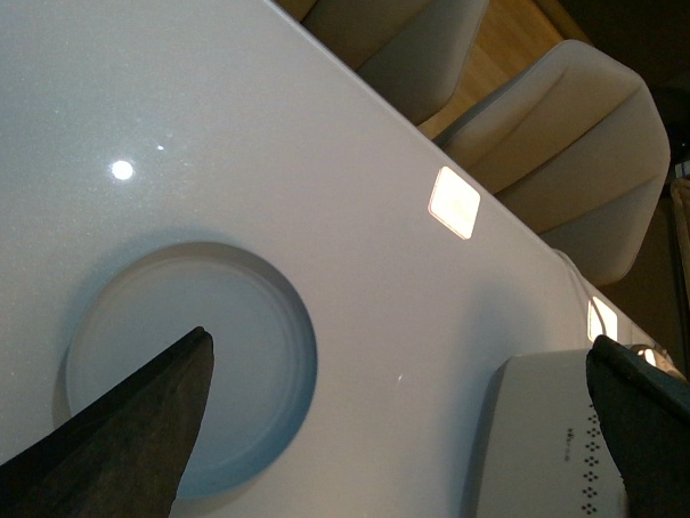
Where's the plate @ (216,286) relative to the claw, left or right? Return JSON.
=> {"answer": "left"}
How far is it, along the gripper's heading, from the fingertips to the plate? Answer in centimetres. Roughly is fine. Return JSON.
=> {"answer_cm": 26}
